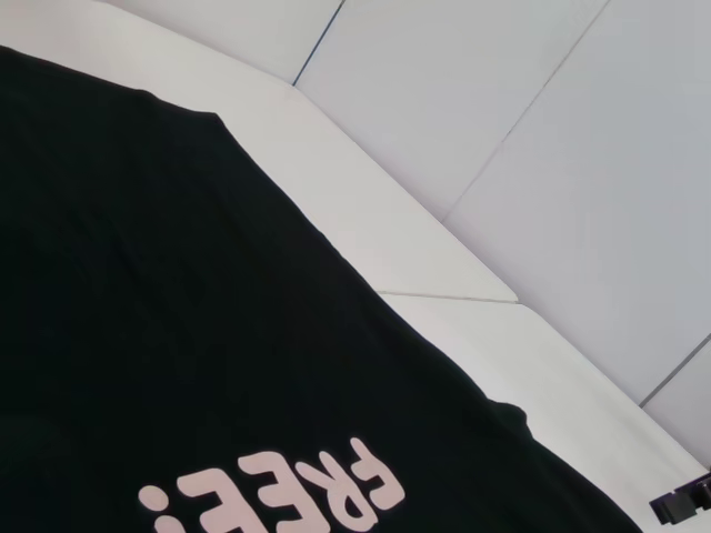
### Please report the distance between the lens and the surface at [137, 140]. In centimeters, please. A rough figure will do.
Its depth is about 58 centimeters.

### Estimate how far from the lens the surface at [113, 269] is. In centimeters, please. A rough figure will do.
About 41 centimeters.

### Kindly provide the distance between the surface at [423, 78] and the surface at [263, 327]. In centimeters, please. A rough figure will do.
~69 centimeters

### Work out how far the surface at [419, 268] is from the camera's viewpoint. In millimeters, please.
782 millimeters from the camera.

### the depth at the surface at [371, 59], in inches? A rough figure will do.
Around 43 inches.

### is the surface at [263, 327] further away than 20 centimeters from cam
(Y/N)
Y

